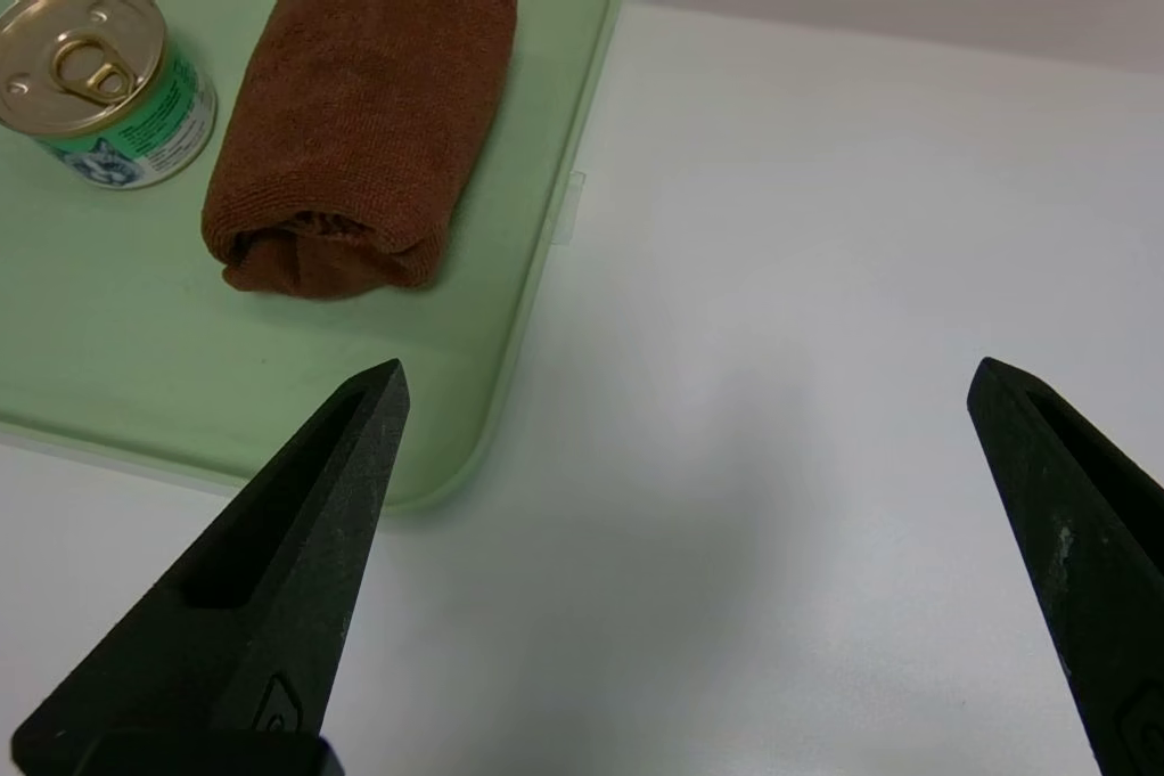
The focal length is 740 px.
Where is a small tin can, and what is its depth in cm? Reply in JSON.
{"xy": [87, 81], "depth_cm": 24.8}
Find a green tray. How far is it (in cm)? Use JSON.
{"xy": [76, 337], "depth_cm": 25.7}
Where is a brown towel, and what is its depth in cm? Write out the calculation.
Location: (375, 72)
Edges: (237, 100), (468, 173)
Size in the image = sqrt((468 - 237)**2 + (173 - 100)**2) = 242 px
True size ~ 7.2 cm
Distance = focal length * true size / size in the image = 740 * 7.2 / 242 = 22.0 cm
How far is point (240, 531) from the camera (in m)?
0.082
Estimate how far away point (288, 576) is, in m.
0.075
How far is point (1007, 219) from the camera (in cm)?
25.9
